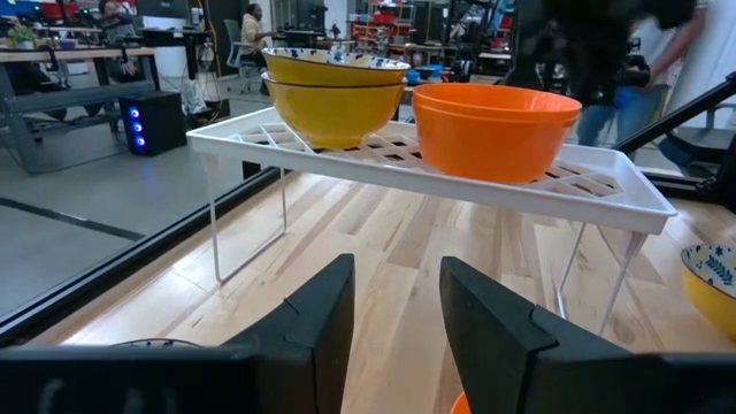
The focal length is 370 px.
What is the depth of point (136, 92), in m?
3.305
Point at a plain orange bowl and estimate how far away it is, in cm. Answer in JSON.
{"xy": [487, 148], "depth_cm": 24.2}
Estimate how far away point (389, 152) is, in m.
0.324
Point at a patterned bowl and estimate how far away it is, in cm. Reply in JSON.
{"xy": [300, 67], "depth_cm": 26.6}
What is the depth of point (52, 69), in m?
2.822
